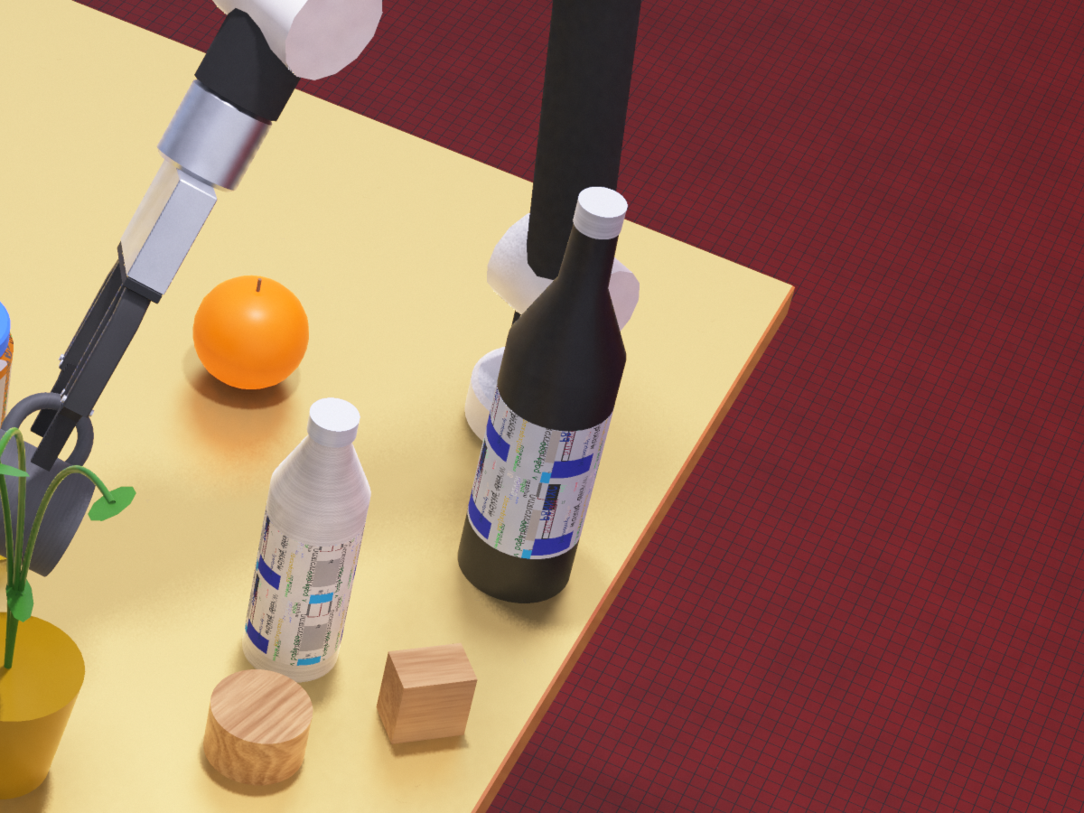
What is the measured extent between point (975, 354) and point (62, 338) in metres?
1.74

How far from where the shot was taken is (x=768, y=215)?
3927 mm

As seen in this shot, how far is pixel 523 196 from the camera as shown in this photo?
2492mm

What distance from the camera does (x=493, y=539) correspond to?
2121mm

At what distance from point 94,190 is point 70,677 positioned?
1.912 feet

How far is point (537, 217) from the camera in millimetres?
2154

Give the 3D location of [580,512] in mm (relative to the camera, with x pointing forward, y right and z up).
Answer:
(2118, 25, -68)

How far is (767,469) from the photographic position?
356.7cm

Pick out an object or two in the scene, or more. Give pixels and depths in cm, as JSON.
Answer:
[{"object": "block", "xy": [426, 693], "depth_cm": 201.0}, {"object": "mug", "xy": [62, 500], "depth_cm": 192.6}]

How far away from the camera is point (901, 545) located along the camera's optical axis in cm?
351.2

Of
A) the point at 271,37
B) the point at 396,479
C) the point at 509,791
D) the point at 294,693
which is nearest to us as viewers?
the point at 271,37

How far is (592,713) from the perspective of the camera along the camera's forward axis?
323.2 cm

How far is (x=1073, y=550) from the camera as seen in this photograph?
3.56 m

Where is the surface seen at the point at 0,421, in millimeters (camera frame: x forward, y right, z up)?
(2117, -348, -10)

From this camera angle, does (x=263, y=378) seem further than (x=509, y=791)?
No

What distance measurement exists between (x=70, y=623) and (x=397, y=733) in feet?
0.72

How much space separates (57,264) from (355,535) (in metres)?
0.44

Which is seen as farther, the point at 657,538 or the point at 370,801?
the point at 657,538
